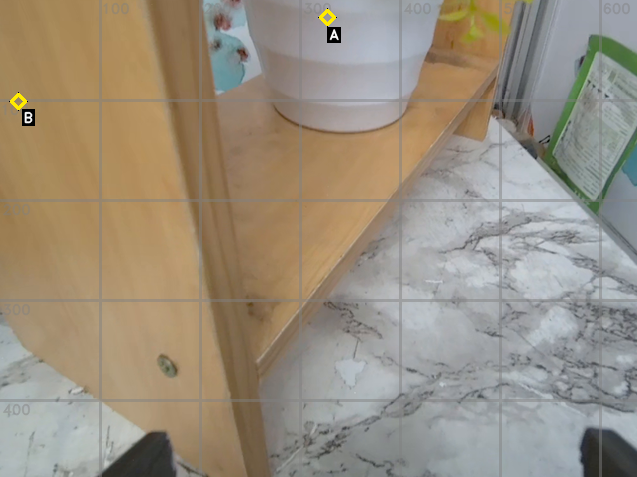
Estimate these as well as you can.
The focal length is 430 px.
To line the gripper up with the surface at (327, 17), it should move 1 inch to the left and 3 inches up.
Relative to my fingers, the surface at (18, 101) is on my left.
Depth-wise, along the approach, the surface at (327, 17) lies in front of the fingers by 6 inches.
